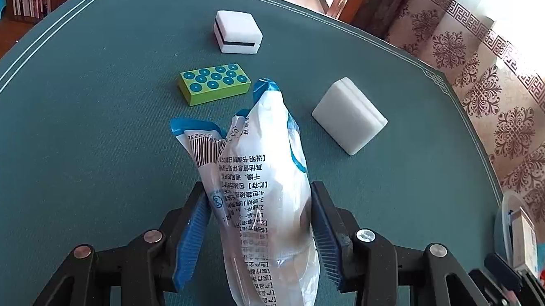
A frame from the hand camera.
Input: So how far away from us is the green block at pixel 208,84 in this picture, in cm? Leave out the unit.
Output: 21.3
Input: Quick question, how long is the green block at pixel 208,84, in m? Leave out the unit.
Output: 0.063
